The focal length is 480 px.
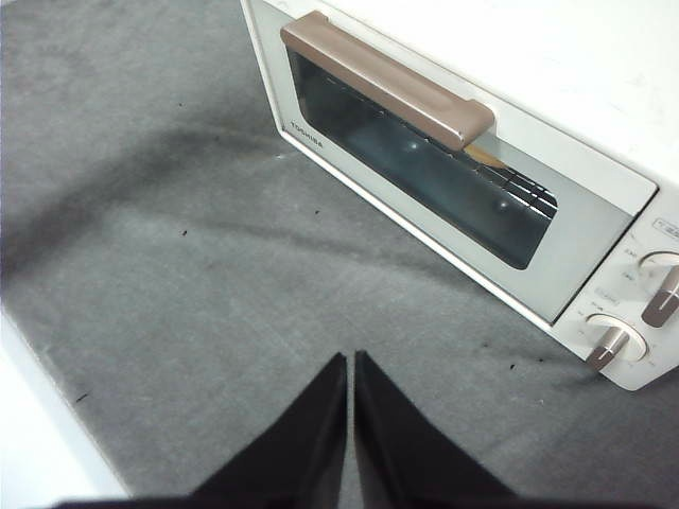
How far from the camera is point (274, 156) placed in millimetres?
491

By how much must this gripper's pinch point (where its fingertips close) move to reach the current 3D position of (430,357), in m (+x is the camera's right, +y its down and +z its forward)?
(0.063, 0.052, 0.250)

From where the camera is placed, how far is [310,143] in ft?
1.462

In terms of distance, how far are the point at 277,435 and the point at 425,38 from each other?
0.233 m

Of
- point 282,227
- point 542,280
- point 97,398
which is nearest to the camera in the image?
point 542,280

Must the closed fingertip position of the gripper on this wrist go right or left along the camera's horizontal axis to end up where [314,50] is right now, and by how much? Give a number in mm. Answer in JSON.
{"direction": "left", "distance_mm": 21}

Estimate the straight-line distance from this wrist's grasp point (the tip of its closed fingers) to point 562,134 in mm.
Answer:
163

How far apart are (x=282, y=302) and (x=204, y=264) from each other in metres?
0.084

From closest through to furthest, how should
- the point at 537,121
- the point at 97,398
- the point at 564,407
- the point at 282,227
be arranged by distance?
1. the point at 537,121
2. the point at 564,407
3. the point at 97,398
4. the point at 282,227

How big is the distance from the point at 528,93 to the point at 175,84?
452mm

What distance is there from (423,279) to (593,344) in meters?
0.139

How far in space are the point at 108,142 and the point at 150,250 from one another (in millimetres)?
157

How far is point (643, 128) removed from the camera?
0.209m

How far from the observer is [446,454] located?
76 millimetres

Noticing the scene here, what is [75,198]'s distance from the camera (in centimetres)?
48.0

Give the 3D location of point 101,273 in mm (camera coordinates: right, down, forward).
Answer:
(-222, 18, 434)

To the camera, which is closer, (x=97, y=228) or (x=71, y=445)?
(x=71, y=445)

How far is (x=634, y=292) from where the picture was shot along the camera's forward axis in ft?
0.831

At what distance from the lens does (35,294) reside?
427 mm

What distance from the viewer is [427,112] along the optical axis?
24.2cm

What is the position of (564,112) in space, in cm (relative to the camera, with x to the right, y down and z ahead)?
(9.9, -6.4, 21.9)

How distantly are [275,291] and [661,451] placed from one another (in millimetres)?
309

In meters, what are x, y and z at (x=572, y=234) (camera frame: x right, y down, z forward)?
(0.124, -0.010, 0.265)

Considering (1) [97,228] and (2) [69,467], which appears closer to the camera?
(2) [69,467]

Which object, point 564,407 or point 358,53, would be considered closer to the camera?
point 358,53

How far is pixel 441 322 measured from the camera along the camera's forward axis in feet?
1.270

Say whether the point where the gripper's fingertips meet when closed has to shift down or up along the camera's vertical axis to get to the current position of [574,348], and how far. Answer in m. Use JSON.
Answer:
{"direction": "down", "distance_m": 0.037}
